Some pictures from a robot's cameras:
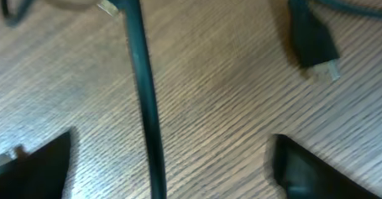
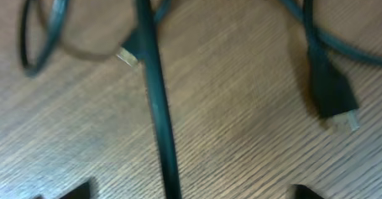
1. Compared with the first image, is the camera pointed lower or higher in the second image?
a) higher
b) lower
a
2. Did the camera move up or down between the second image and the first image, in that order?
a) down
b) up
a
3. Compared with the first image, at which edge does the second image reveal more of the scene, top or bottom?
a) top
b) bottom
a
